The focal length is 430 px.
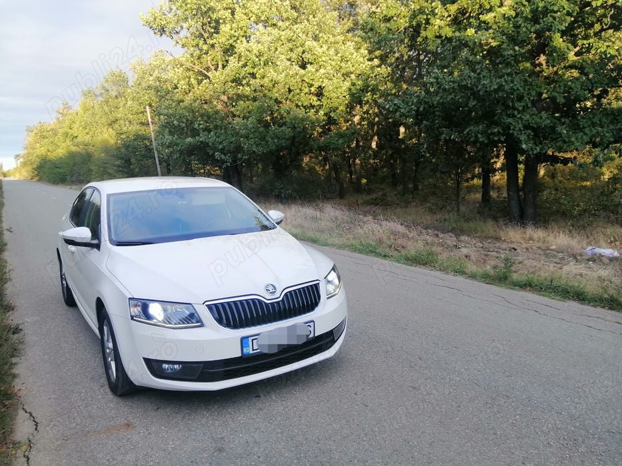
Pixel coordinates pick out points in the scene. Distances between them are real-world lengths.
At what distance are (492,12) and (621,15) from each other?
3380mm

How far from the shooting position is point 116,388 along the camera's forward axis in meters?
3.49

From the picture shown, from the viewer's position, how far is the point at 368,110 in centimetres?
2192

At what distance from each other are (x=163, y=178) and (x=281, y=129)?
51.6 ft

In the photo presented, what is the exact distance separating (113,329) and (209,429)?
3.56 ft

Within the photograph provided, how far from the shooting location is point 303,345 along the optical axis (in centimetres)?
344

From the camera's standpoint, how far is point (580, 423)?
3.09m

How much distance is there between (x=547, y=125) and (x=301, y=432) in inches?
488

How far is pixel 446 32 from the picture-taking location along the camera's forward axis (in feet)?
45.0

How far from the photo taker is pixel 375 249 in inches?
382

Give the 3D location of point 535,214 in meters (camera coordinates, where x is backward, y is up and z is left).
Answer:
(-15.27, 0.65, -7.93)

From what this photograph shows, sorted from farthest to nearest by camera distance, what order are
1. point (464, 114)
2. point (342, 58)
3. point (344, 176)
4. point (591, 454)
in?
point (344, 176)
point (342, 58)
point (464, 114)
point (591, 454)

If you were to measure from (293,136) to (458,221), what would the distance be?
9171 mm

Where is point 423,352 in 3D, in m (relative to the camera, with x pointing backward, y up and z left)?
(-4.25, -1.18, -1.10)

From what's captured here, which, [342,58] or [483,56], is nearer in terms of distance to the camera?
[483,56]

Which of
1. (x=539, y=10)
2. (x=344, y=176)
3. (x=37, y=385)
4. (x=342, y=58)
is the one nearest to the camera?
(x=37, y=385)

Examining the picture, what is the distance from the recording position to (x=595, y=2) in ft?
36.1

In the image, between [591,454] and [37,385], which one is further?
[37,385]

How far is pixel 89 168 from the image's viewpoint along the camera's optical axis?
59969 millimetres

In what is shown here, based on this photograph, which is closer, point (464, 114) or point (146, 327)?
point (146, 327)

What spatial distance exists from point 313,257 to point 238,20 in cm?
2134

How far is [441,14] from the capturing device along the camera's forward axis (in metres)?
14.0

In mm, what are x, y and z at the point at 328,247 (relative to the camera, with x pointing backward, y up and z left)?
(-10406, -361, -417)
